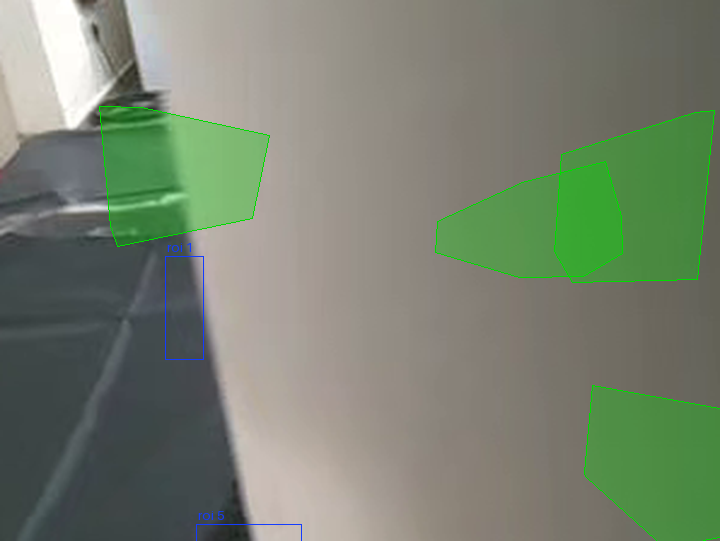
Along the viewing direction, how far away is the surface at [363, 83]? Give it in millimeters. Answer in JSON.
{"answer_mm": 47}
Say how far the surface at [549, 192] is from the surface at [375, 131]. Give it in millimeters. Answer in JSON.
{"answer_mm": 9}
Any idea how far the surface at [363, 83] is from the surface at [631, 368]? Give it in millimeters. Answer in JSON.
{"answer_mm": 19}
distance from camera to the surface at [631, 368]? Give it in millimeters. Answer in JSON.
{"answer_mm": 48}
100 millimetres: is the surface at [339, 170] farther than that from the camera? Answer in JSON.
{"answer": false}
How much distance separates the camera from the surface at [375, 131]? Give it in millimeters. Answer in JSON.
{"answer_mm": 48}
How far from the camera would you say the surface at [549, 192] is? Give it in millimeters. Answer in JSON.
{"answer_mm": 46}
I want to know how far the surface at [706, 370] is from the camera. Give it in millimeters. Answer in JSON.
{"answer_mm": 47}
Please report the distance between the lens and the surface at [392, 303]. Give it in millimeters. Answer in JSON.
{"answer_mm": 51}
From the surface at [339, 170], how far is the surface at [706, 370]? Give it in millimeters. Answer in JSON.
{"answer_mm": 21}
